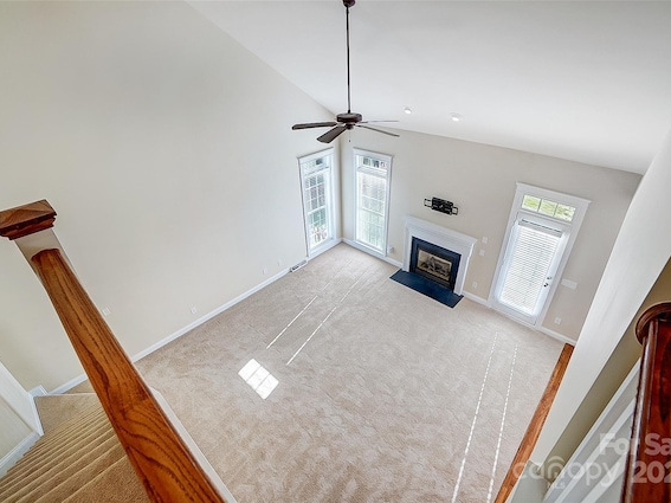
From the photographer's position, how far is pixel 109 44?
3605 millimetres

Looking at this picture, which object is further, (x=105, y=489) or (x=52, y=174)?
(x=52, y=174)

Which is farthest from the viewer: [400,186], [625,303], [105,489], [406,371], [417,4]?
[400,186]

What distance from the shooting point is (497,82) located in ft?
9.95

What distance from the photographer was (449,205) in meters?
5.72

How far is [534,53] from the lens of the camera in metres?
2.46

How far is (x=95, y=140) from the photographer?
3.84 m

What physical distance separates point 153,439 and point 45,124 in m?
4.13

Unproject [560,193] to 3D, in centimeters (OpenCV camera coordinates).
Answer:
(317, -81, 447)

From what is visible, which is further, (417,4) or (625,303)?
(417,4)

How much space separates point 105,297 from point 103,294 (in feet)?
0.22

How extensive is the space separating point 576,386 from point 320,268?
579 centimetres

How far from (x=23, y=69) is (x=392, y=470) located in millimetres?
5708

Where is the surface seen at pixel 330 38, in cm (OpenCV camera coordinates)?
(-4, -228, 348)

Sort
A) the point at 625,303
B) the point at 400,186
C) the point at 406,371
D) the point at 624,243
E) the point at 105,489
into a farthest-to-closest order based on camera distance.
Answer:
the point at 400,186 > the point at 406,371 > the point at 624,243 > the point at 105,489 > the point at 625,303

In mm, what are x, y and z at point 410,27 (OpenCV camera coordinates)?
(651, -1934, 2792)

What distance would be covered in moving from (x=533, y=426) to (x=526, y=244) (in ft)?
8.60

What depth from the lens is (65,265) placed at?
5.79 feet

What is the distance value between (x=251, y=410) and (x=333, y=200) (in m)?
4.58

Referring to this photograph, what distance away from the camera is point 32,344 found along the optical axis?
162 inches

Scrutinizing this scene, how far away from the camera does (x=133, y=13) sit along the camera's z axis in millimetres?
3663

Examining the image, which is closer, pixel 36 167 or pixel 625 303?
pixel 625 303

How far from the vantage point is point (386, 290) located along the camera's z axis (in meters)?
6.44
